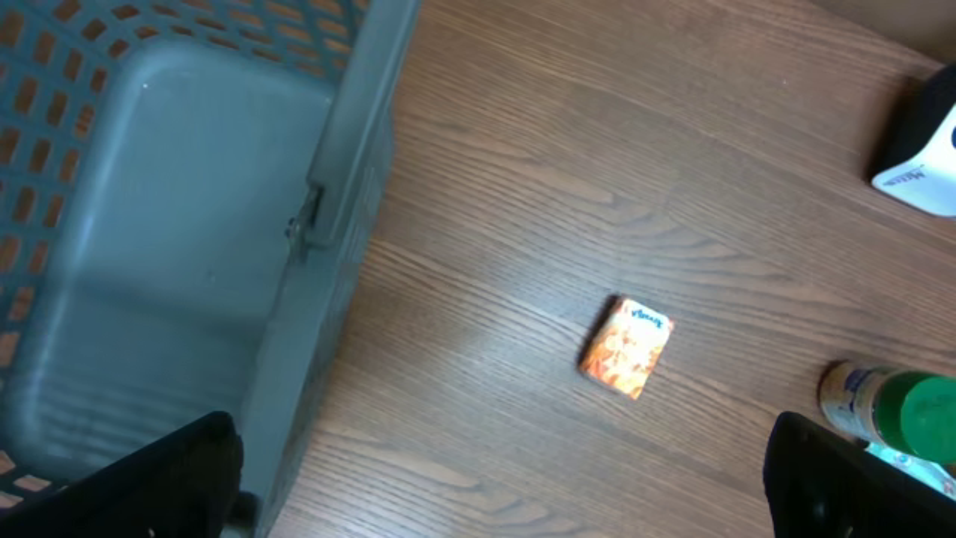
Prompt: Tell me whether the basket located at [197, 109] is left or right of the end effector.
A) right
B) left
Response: B)

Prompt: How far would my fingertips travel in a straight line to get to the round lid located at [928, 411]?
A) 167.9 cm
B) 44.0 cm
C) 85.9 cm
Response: B)

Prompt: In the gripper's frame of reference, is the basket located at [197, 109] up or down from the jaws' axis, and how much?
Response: 1.5 cm up

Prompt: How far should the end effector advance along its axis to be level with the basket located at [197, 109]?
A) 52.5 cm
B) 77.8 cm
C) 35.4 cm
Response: C)

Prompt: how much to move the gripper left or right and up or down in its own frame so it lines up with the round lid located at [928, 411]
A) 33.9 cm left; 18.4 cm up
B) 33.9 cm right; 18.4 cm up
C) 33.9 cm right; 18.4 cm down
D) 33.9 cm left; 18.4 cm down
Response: C)

